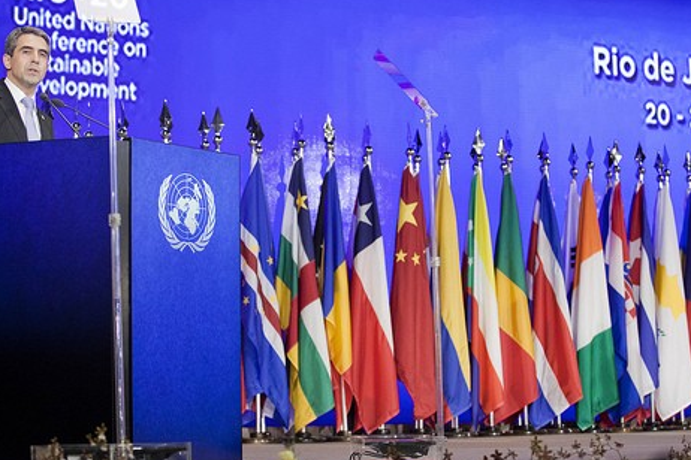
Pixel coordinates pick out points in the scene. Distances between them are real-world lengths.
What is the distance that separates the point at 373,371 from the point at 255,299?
1214mm

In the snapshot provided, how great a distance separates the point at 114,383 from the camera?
6.89 metres

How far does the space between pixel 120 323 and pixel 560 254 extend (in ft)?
37.9

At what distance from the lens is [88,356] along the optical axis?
23.0ft

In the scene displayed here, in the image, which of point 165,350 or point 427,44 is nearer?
point 165,350

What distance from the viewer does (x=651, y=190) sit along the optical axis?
66.4ft

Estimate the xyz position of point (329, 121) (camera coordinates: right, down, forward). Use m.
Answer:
(-0.10, -0.69, 17.22)

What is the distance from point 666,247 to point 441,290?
2187mm

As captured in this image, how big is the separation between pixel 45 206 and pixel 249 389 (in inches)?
343

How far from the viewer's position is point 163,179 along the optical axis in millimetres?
7220

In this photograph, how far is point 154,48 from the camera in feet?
55.9

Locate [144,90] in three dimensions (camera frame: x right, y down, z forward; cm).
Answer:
(-125, -87, 1685)

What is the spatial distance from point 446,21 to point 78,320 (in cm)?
1222

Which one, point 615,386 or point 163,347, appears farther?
point 615,386

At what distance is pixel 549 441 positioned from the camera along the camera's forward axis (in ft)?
51.4

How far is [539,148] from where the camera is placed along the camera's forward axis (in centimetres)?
1949

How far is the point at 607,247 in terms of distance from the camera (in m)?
18.5

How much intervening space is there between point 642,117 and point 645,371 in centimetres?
278

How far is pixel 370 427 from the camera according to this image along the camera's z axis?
16819 millimetres

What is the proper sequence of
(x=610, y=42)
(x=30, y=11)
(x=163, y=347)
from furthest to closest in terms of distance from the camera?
1. (x=610, y=42)
2. (x=30, y=11)
3. (x=163, y=347)

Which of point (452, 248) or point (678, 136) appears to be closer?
point (452, 248)

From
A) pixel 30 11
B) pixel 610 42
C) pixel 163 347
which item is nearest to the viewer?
pixel 163 347

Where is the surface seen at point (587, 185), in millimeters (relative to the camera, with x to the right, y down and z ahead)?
(1623, -297, 18274)
